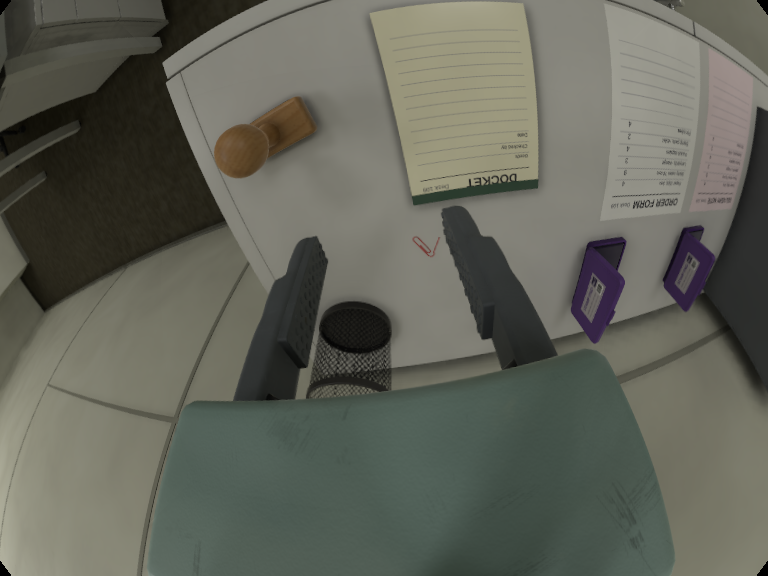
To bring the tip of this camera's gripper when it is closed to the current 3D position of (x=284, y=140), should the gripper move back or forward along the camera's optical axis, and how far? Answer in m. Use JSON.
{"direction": "forward", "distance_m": 0.038}

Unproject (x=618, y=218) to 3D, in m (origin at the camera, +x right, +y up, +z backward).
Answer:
(0.244, 0.072, -0.219)

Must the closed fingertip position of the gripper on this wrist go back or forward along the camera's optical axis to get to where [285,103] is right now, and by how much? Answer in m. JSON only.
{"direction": "forward", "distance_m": 0.021}

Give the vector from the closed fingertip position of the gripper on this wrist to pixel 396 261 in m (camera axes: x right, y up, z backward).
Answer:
(0.013, -0.004, -0.129)

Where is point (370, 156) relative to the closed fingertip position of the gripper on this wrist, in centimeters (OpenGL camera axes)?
(-0.9, 7.0, -6.5)

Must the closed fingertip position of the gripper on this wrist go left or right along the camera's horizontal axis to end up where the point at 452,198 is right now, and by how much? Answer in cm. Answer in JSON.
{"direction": "right", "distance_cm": 5.5}

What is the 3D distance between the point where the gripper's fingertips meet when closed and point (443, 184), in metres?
0.098

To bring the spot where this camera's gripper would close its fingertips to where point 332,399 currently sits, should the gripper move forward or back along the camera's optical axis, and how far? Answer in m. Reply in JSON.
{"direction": "back", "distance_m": 0.087}

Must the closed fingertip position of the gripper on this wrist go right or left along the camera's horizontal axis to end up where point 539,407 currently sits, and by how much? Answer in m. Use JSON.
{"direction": "right", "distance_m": 0.024}

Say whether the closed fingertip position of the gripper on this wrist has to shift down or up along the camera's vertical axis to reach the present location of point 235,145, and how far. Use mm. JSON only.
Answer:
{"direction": "up", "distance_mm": 45}

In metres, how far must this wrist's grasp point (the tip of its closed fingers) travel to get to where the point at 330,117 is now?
0.110

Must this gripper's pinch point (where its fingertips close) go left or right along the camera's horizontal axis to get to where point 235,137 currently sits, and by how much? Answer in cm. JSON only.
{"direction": "left", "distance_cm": 7.6}

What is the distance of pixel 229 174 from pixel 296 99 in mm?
70

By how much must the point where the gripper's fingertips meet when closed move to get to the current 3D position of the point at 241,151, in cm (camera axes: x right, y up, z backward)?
(-7.2, 4.2, 1.0)

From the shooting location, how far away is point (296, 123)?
0.534 feet

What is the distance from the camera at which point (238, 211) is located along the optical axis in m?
0.224

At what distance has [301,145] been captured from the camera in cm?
18.9

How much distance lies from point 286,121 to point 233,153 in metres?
0.060

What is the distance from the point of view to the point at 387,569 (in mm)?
22
